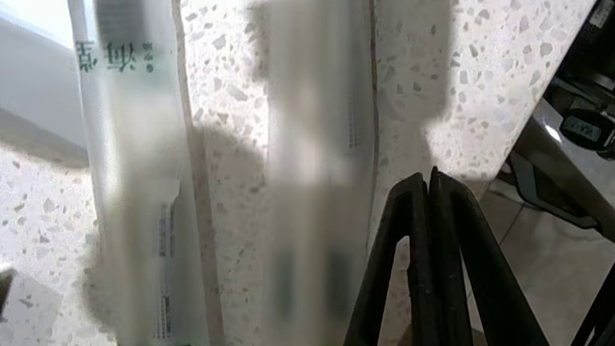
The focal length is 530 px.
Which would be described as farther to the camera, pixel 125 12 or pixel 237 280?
pixel 237 280

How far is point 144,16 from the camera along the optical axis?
0.610 feet

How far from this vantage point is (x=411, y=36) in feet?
0.603

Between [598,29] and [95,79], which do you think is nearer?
[95,79]

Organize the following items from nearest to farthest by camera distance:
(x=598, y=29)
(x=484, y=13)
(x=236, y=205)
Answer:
(x=484, y=13) < (x=236, y=205) < (x=598, y=29)

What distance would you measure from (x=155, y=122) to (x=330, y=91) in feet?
0.200

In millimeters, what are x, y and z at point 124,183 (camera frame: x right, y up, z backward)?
(-62, -4, -195)

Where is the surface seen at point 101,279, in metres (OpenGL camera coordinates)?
(-0.078, -0.041, -0.215)

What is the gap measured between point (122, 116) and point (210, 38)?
39mm

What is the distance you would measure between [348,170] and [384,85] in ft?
0.106

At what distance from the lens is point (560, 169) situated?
2.692 feet

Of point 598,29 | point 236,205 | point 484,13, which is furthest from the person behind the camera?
point 598,29

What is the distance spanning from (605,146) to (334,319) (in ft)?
0.888

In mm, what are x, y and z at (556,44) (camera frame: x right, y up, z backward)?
(87, 45, -181)

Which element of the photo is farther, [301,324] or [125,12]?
[301,324]

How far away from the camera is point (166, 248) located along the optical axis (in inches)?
7.85

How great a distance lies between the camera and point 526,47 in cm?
18.1

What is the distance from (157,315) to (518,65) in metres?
0.158

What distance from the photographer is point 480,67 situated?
7.25 inches

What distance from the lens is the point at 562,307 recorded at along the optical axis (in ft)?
3.800

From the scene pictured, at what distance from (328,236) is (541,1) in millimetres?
111

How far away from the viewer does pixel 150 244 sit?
0.652 ft

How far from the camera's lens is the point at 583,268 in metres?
1.134
